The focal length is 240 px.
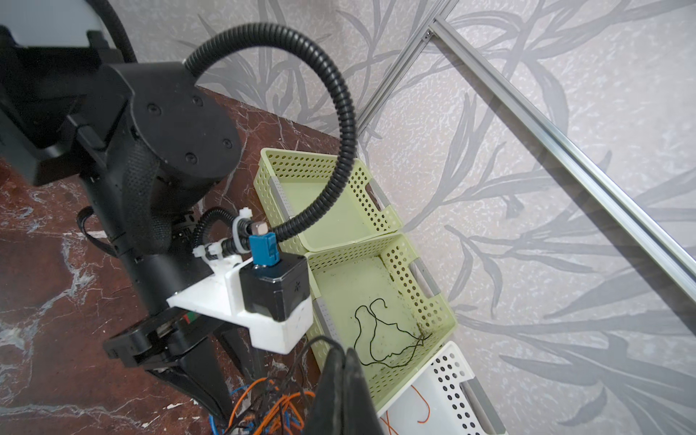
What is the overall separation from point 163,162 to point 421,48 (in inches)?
31.11

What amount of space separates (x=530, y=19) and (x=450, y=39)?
0.16 m

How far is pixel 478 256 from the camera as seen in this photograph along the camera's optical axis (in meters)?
0.55

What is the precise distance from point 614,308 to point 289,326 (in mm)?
540

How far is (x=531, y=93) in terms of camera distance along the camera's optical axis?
0.49 m

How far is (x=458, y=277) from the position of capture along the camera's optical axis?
1.906ft

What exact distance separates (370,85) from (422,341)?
2.262ft

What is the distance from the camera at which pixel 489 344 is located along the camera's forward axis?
520mm

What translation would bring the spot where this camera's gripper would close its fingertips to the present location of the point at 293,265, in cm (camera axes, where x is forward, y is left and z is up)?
(3.9, 2.6, 2.7)

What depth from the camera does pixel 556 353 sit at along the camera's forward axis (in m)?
0.44

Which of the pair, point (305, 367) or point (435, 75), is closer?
point (305, 367)

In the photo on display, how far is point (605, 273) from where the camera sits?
0.40 metres

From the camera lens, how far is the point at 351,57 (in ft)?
2.27

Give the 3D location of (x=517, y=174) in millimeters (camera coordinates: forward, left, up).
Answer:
(504, -366, 85)

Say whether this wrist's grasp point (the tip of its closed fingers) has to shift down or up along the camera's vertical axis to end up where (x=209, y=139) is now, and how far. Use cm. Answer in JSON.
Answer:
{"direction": "up", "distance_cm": 9.0}

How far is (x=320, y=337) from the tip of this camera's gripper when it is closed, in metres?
0.28

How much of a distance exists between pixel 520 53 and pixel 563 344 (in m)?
0.54

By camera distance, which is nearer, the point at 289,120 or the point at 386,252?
the point at 386,252

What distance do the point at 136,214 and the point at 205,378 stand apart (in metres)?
0.11

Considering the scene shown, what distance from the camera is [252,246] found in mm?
122

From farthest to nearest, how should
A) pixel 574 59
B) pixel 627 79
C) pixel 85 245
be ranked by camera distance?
pixel 574 59 → pixel 627 79 → pixel 85 245

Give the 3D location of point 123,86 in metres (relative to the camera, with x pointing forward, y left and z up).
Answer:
(0.107, 0.096, 0.054)

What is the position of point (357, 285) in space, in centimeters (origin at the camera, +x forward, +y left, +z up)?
(50.3, -3.5, -12.7)

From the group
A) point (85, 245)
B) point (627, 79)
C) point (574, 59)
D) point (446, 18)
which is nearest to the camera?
point (85, 245)

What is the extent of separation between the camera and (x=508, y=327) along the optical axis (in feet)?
1.63

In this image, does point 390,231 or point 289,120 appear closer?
point 390,231

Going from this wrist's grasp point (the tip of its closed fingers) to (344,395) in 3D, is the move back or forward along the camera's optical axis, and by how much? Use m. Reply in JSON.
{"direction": "back", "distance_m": 0.025}
